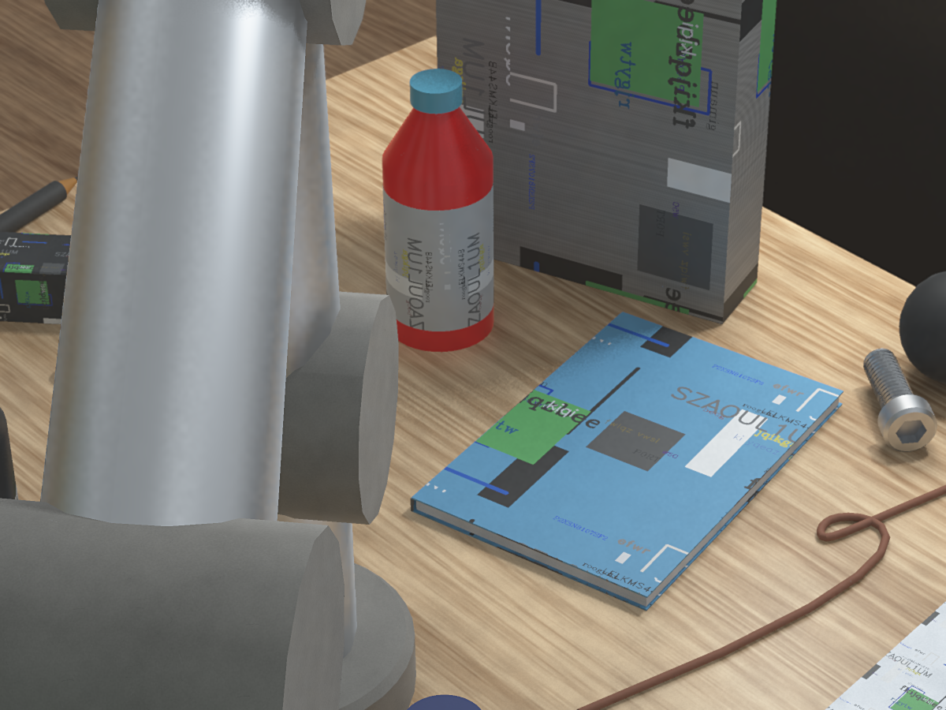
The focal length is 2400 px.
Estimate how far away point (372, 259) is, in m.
1.527
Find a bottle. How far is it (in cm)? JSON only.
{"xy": [439, 220], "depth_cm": 138.8}
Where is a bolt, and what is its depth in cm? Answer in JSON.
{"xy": [899, 404], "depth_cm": 134.2}
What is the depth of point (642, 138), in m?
1.419
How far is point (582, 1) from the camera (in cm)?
139.1
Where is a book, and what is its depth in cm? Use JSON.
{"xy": [629, 458], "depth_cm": 133.5}
